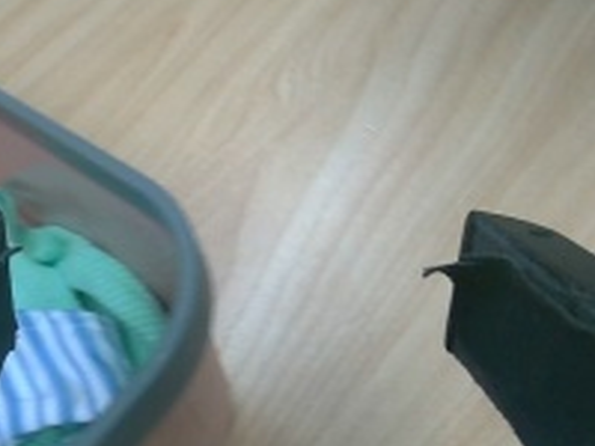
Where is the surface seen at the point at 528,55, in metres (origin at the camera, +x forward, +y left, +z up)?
(0.288, -0.092, 0.068)

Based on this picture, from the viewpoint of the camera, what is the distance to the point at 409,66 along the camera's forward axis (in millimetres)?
292

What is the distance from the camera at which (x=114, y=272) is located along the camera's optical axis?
20.4 cm

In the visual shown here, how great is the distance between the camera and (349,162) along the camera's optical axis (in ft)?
0.874

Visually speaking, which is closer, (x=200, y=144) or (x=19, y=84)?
(x=200, y=144)

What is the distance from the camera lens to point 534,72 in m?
0.281

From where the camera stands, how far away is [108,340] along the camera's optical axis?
0.204 m

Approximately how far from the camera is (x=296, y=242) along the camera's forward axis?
247 millimetres

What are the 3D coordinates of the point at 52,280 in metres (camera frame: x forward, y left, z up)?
(0.215, 0.086, -0.020)

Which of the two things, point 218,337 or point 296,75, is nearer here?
point 218,337

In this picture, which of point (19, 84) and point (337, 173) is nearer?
point (337, 173)

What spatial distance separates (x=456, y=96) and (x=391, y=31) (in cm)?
4.9

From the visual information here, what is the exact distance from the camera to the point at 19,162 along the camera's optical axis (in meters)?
0.203

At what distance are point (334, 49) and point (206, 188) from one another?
0.299 ft

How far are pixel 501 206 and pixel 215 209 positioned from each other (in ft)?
0.345

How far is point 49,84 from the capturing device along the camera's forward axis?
316mm

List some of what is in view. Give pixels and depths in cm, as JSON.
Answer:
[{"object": "pink bin", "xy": [150, 203], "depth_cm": 15.3}]

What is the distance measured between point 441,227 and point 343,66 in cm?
9.3
